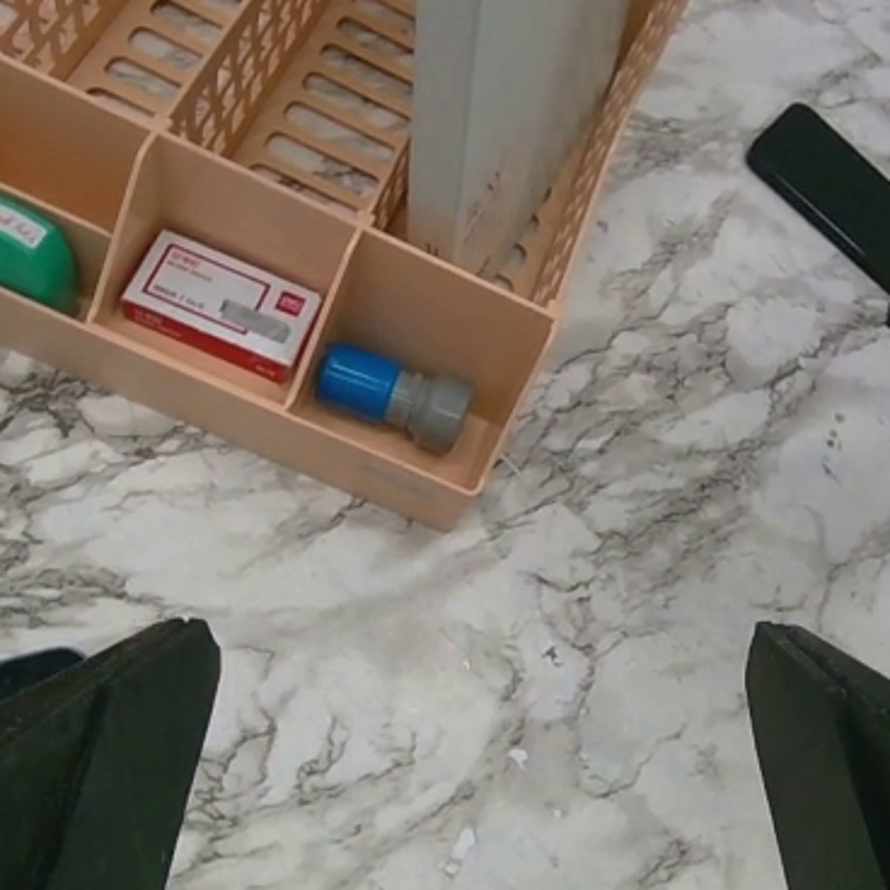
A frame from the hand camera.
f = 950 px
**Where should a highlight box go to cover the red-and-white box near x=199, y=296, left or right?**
left

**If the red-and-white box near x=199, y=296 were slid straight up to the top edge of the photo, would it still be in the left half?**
yes

